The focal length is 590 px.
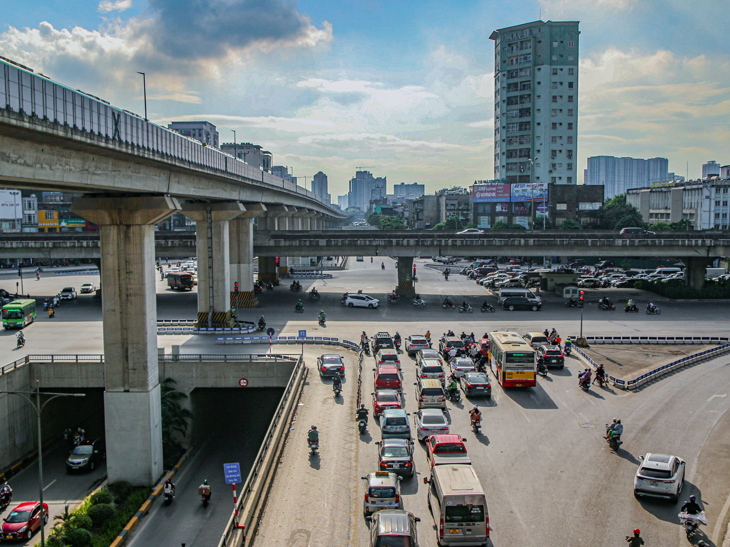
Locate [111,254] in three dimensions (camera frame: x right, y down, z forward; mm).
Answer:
(-12213, -910, 28730)

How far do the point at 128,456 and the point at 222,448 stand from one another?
7.60 metres

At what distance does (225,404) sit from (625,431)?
87.0 ft

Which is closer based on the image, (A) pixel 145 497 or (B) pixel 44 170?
(B) pixel 44 170

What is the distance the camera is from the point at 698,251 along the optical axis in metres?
62.8

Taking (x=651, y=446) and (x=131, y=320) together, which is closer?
(x=651, y=446)

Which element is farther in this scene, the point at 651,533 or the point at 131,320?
the point at 131,320

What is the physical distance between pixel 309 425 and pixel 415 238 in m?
40.9

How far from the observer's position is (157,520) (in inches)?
1024

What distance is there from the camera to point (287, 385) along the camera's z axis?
33.5 meters

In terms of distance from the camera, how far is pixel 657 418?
87.5 feet

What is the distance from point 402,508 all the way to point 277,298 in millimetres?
48502

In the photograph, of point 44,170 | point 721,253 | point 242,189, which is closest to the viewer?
point 44,170

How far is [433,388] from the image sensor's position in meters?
27.7

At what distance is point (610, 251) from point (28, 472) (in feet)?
184

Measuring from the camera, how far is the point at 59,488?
99.2 ft

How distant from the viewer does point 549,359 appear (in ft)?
116

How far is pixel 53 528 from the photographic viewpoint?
81.0 feet

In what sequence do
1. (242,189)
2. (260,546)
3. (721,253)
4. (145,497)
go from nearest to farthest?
(260,546)
(145,497)
(242,189)
(721,253)

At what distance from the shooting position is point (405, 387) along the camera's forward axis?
31.8m

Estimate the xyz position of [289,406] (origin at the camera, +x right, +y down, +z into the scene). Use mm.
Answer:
(-3626, 6413, 28468)

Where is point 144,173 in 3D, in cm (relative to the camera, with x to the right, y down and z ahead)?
(-1083, -492, 2920)

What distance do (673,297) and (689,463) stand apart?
151 feet
